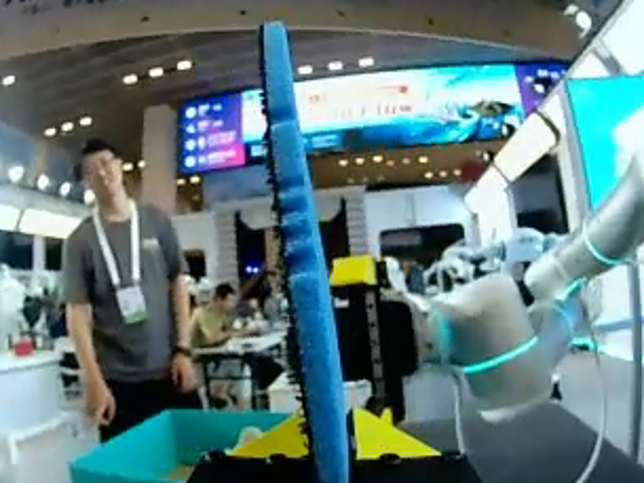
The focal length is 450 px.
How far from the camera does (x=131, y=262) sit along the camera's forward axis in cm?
151.8

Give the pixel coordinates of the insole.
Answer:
[288, 252]

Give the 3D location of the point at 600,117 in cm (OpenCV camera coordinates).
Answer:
(105.6, -47.6, 141.6)

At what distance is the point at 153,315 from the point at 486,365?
1.34 m

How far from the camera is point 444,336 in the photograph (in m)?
0.50

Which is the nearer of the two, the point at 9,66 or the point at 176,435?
the point at 176,435

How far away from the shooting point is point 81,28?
15.662 feet

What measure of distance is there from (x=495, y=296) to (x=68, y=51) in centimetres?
682.0

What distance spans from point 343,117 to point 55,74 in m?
4.70

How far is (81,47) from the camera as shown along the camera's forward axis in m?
5.33

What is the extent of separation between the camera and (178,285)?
1.71 m

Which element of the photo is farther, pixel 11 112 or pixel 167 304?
pixel 11 112

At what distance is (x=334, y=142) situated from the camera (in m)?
6.93

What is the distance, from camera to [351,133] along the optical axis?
270.94 inches

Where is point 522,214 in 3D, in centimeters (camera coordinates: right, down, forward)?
(281.9, -38.5, 584.9)

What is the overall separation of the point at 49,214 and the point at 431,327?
768.2 centimetres

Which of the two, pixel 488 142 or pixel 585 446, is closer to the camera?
pixel 585 446

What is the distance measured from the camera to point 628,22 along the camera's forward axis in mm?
2897
